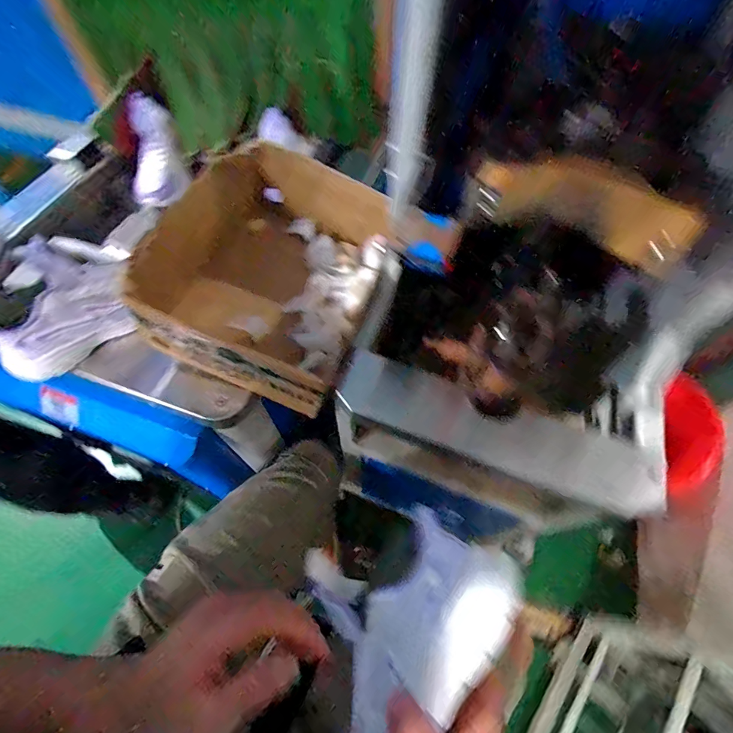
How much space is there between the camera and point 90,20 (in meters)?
0.540

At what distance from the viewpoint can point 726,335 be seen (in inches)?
34.89

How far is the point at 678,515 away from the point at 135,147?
1.541m

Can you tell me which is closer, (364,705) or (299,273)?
(364,705)

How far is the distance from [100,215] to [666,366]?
3.258 ft

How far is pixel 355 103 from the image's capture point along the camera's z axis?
0.730 m

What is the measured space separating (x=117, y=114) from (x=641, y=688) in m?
1.493

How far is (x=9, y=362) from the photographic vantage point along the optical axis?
48.6cm

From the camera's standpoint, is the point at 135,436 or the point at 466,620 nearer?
the point at 466,620

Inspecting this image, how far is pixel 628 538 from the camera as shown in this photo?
40.43 inches

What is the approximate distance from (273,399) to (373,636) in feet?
0.960

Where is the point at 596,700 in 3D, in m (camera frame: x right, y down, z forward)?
(0.456, 0.663, 0.741)

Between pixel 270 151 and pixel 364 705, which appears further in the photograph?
pixel 270 151

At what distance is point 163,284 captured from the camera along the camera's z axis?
1.710ft

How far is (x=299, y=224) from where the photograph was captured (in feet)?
2.016

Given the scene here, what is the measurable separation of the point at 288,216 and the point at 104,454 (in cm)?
90.5

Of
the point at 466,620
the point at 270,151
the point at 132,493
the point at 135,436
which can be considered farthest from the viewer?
the point at 132,493

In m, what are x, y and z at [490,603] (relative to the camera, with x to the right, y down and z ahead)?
(0.095, 0.182, 0.287)

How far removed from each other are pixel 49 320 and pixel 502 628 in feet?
1.963

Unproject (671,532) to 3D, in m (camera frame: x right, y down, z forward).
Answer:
(0.772, 0.419, 0.944)

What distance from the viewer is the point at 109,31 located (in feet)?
1.918

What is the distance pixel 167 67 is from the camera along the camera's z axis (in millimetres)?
658

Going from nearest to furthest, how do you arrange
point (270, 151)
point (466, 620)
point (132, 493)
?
1. point (466, 620)
2. point (270, 151)
3. point (132, 493)
